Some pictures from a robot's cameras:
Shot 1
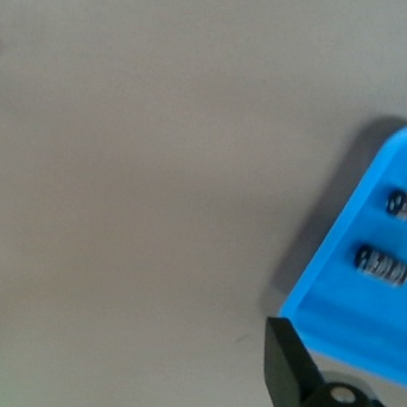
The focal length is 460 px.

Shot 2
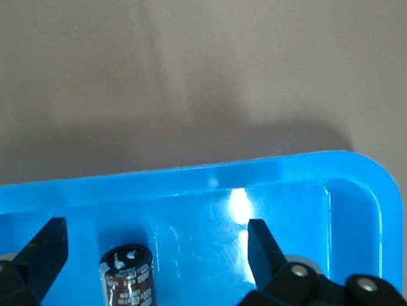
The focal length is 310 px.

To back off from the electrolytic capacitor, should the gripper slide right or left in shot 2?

Right

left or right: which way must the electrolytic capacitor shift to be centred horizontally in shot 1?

Left

